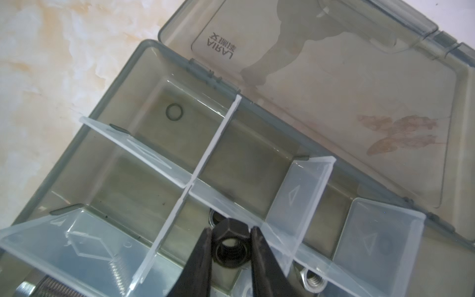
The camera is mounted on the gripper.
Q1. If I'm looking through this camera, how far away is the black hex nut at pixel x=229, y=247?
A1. About 8.8 cm.

